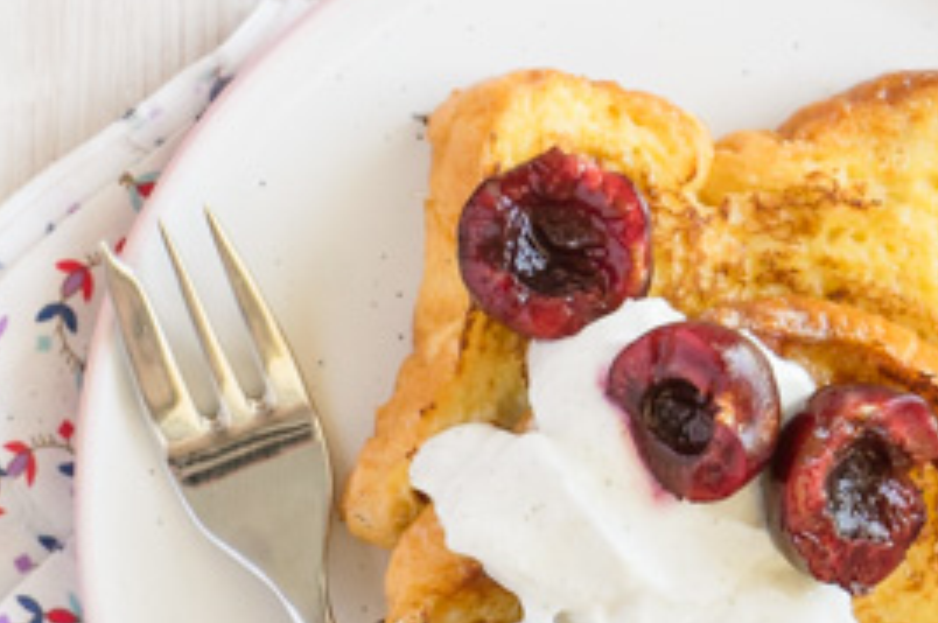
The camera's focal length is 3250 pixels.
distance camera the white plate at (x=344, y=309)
0.458 metres
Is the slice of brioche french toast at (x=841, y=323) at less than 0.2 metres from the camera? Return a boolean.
false
